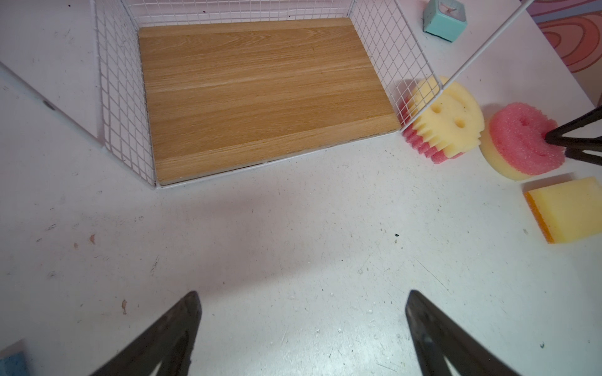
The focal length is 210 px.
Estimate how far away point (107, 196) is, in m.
0.20
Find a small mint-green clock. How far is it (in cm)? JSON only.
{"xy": [444, 14], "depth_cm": 34.8}
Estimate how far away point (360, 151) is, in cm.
27.2
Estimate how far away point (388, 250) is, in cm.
23.8
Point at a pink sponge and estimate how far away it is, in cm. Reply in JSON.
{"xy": [517, 152], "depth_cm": 28.4}
